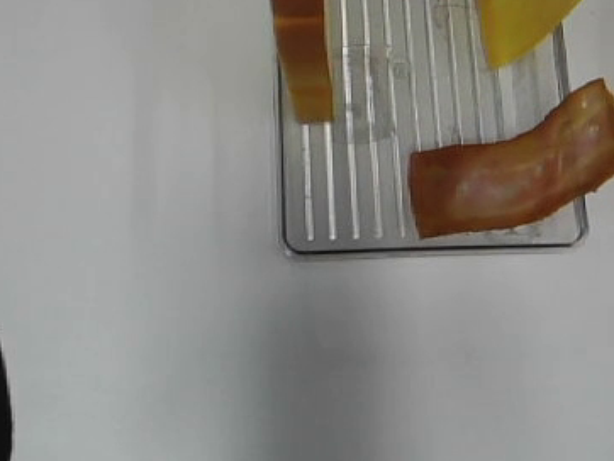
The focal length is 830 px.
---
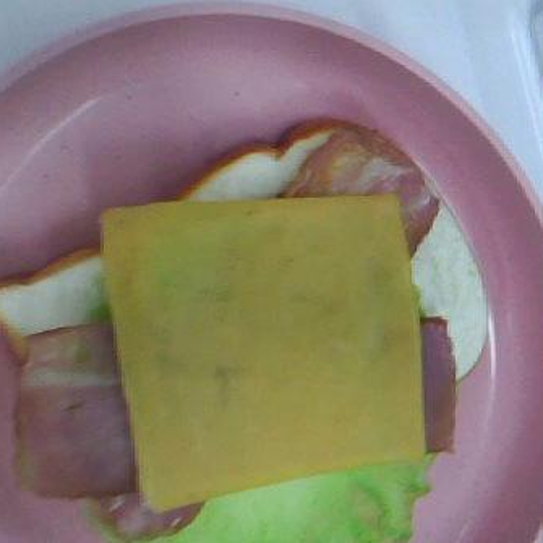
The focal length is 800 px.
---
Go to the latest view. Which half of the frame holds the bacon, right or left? Right.
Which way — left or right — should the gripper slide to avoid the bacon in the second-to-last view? Left.
